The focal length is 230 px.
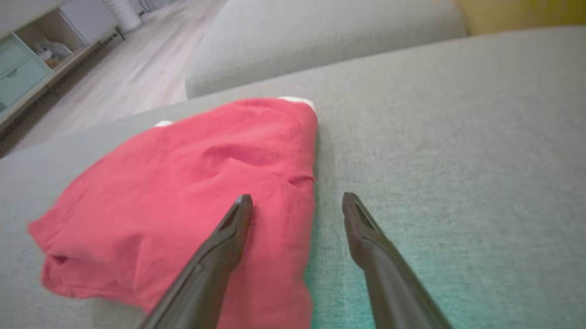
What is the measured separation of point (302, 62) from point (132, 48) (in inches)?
98.05

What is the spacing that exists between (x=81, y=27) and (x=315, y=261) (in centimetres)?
294.7

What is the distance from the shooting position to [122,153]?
0.154 m

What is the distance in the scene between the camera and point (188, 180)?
0.132m

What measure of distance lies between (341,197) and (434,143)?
7.8 centimetres

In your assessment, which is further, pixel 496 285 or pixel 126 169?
pixel 126 169

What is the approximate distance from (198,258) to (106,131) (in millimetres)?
341

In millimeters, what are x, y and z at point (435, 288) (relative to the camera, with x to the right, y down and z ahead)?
(68, 51, 106)

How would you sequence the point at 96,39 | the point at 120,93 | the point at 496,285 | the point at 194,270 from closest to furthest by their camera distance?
the point at 194,270 < the point at 496,285 < the point at 120,93 < the point at 96,39

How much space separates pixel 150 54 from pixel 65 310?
2.217 m

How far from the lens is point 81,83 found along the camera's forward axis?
1810mm

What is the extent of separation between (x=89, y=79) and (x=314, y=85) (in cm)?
248.4

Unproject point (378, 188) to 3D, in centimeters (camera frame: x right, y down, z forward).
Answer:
(5.4, 0.4, 14.3)

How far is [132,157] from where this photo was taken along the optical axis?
0.149 meters

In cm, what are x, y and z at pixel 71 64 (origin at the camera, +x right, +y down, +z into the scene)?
(-220.5, -117.6, 211.9)

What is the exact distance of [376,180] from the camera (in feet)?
0.481

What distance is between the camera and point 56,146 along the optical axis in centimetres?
32.2

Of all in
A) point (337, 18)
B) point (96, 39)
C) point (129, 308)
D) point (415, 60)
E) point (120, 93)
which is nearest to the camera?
point (129, 308)

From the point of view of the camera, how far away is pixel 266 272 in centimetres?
9.1

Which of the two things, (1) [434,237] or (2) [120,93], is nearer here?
(1) [434,237]

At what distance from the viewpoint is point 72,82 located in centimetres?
191.0

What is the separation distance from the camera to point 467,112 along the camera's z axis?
16.7 centimetres

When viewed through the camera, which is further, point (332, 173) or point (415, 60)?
point (415, 60)
